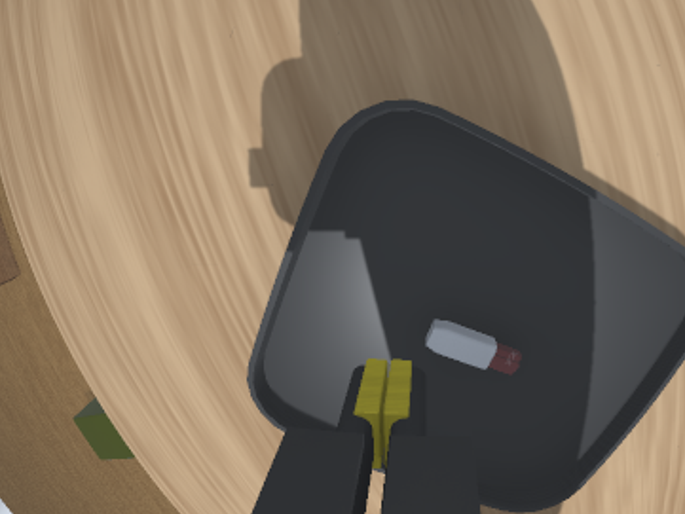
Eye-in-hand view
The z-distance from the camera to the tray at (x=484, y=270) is 19.2 centimetres.
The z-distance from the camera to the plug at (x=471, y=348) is 19.0 centimetres.
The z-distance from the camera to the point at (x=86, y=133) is 22.2 centimetres.
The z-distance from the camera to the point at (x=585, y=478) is 19.7 centimetres.
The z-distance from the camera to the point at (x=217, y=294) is 23.1 centimetres.
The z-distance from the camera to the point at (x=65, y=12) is 20.3 centimetres.
